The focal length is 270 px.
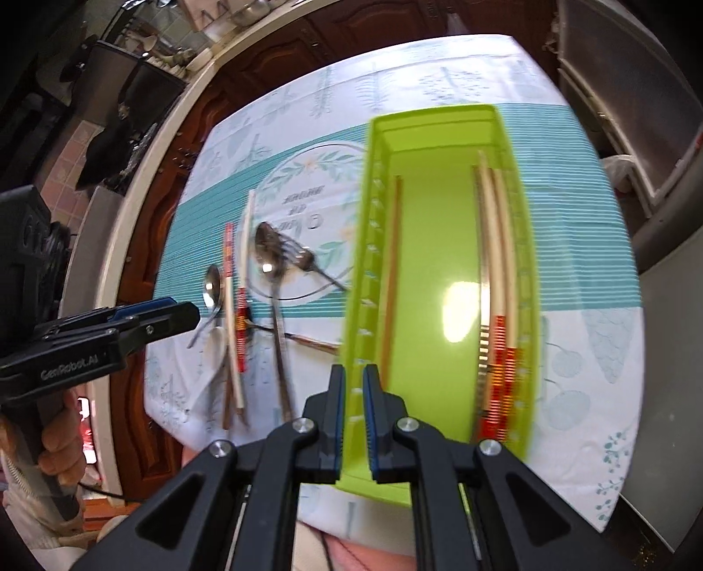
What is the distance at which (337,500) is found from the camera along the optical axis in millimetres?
186

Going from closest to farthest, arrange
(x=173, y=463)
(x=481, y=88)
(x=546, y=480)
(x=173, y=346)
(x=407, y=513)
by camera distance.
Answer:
(x=546, y=480), (x=407, y=513), (x=481, y=88), (x=173, y=346), (x=173, y=463)

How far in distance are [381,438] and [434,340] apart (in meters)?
0.12

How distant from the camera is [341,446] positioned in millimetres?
73

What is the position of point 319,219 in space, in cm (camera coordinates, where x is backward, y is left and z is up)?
(-26.1, 3.4, 8.4)

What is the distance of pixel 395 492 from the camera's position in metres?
0.14

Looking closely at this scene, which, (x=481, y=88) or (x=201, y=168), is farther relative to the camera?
(x=201, y=168)

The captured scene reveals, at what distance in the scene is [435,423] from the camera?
171 millimetres

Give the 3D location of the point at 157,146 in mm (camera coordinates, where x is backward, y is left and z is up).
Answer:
(-440, 475, 380)

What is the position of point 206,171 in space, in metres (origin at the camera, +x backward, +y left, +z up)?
(-0.422, 0.284, 0.256)

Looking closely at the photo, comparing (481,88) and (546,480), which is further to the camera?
(481,88)

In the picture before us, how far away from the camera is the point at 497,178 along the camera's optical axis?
18.3 centimetres

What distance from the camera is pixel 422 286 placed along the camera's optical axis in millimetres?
198

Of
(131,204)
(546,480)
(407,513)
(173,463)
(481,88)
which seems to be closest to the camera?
(546,480)

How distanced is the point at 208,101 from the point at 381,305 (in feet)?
2.80

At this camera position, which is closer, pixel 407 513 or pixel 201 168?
pixel 407 513

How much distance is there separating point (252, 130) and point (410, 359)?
1.501 ft

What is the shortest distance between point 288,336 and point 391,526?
7.60 inches

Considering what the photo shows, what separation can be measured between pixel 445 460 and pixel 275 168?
362 mm

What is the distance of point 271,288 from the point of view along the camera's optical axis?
26.8 cm

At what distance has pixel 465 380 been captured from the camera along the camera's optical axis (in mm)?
170

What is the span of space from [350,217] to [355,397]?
16.1 centimetres

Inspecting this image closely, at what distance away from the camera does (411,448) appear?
0.236 feet
